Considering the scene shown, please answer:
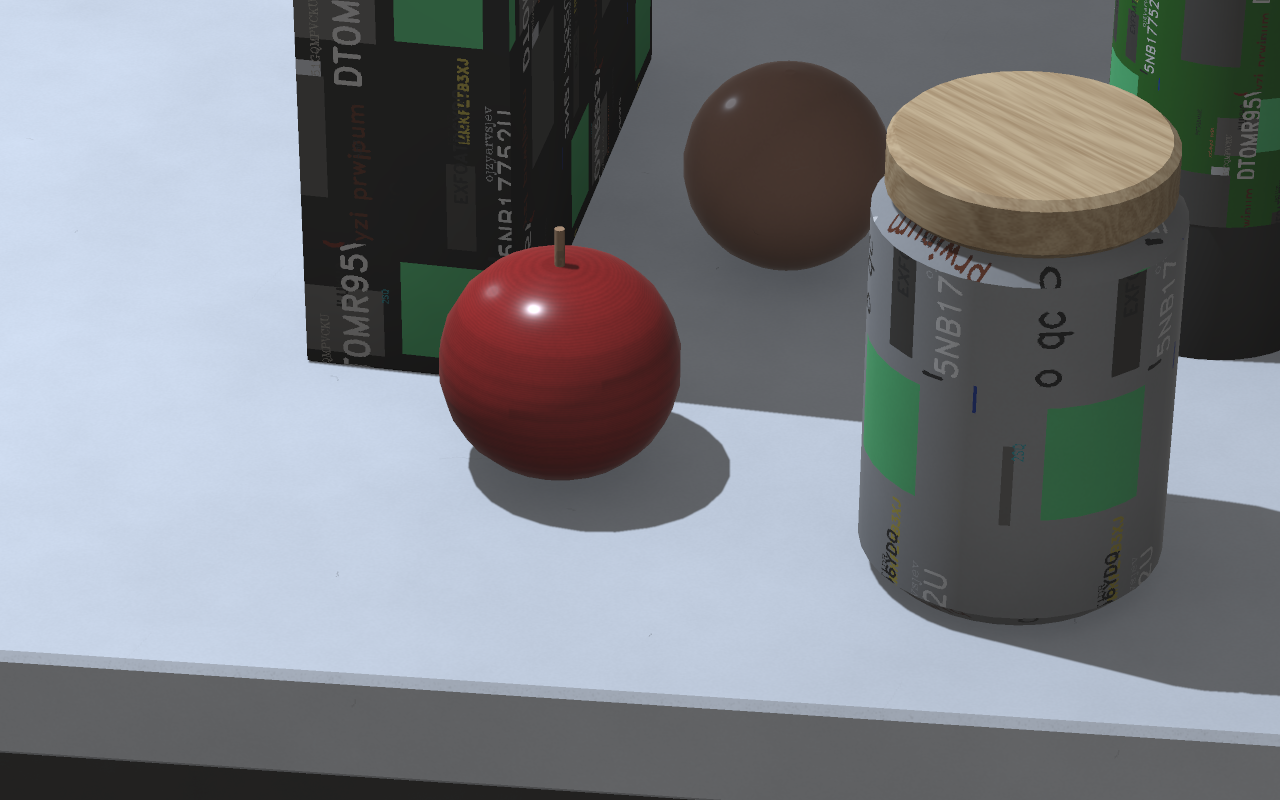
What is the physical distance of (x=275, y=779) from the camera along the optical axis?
6.401 ft

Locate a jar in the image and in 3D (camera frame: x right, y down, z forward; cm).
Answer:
(1022, 346), at (8.7, -1.2, 96.4)

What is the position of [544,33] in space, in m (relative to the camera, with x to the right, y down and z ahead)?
(-0.025, -0.095, 1.097)

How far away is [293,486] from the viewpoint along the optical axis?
3.485 ft

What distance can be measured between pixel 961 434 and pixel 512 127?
158 millimetres

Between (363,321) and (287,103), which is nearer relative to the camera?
(363,321)

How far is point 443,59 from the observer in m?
1.060

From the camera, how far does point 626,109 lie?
48.50 inches

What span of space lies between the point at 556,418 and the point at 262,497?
0.263ft

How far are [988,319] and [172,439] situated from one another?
9.17 inches

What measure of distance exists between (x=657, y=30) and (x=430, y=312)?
0.214 meters

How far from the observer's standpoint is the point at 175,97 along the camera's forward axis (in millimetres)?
1244

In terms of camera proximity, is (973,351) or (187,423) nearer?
(973,351)

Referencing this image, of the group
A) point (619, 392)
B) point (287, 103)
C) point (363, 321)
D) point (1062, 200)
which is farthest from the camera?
point (287, 103)

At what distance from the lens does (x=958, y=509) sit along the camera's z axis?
3.253 feet

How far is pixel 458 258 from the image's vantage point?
1089 mm

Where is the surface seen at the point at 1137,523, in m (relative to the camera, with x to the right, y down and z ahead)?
(0.118, 0.029, 1.003)

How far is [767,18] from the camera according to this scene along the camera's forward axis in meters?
1.291
